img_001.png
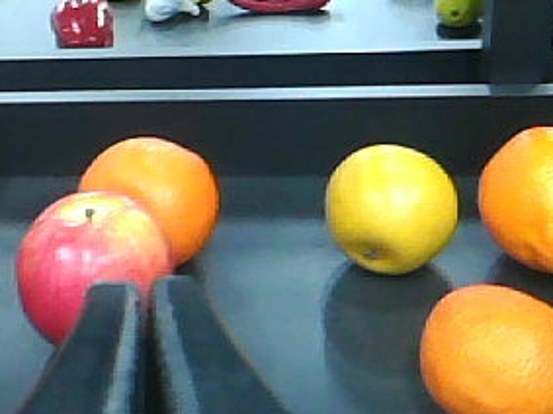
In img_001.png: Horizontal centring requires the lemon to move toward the left.
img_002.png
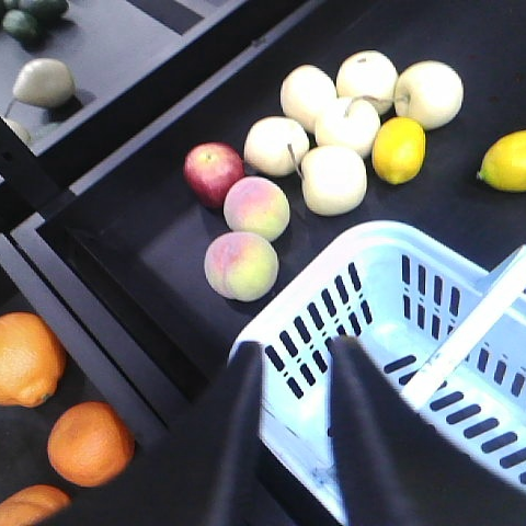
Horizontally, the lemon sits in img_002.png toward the right.
